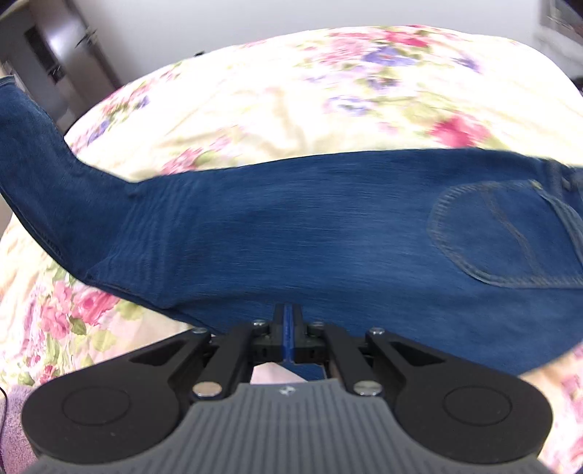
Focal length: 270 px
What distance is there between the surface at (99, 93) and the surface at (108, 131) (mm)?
2108 millimetres.
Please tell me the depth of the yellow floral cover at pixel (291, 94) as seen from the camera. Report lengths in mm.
435 millimetres.
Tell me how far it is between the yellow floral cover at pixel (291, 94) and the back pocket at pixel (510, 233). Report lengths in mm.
406 millimetres.
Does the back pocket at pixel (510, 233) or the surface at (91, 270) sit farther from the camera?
The surface at (91, 270).
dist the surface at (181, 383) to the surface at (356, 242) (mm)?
219 millimetres.
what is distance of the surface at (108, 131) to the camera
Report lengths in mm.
613 millimetres.
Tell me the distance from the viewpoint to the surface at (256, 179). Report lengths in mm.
343 millimetres.
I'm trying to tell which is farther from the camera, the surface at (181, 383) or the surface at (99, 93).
The surface at (99, 93).
